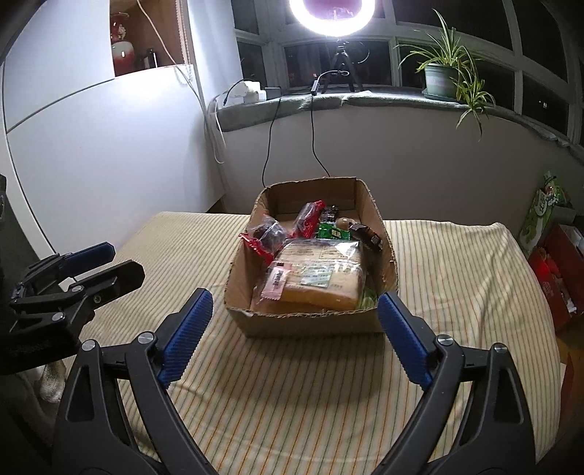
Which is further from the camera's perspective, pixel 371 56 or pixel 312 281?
pixel 371 56

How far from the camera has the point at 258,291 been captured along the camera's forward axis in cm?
27.5

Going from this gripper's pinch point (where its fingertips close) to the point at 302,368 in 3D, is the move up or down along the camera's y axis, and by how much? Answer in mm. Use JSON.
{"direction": "down", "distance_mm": 102}

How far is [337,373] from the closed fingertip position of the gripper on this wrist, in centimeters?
12.5

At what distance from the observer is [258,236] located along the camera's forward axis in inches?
11.34

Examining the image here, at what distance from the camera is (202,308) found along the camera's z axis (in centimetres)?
9.7

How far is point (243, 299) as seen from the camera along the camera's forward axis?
9.70 inches

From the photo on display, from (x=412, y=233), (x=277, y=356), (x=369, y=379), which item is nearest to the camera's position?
(x=369, y=379)

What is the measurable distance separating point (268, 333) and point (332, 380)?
8.4 centimetres

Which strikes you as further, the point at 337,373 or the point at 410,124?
the point at 410,124

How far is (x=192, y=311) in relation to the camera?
0.09 m

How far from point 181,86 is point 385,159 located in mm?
665

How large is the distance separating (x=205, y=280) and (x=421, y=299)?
0.984 feet

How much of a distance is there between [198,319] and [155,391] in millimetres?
48

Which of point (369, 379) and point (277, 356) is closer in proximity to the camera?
point (369, 379)

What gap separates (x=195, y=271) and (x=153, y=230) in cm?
21.9

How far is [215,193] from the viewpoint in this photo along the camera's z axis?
79.3cm

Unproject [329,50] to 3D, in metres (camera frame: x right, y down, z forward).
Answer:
(0.213, -1.074, 1.001)

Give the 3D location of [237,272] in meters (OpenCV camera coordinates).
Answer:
(-0.064, 0.046, 0.248)

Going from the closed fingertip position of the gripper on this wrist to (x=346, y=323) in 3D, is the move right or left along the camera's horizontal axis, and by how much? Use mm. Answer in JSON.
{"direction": "right", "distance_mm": 47}

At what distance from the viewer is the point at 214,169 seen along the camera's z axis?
76.6cm

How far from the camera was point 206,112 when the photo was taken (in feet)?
2.16

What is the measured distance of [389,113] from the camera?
0.50 meters

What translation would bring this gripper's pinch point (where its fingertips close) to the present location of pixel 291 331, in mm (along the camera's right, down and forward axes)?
(-3, 62, 77)

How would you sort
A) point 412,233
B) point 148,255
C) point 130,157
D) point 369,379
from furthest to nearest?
point 130,157
point 148,255
point 412,233
point 369,379

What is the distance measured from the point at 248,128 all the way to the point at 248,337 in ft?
2.02

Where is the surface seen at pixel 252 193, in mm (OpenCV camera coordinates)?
(-149, -135, 790)
